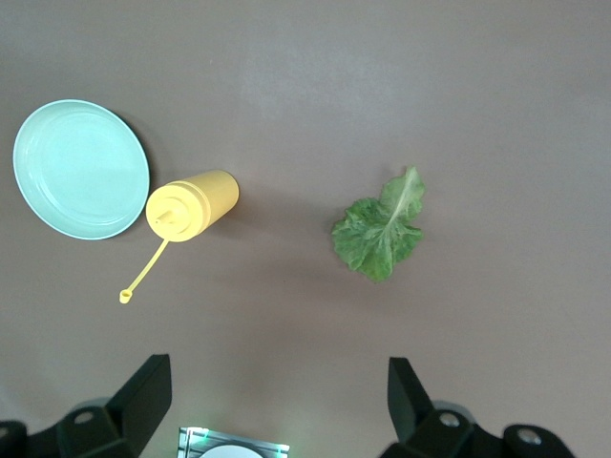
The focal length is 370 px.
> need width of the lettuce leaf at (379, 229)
10.4 centimeters
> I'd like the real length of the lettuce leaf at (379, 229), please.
15.7 centimeters
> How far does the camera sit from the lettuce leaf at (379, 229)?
52.8 centimeters
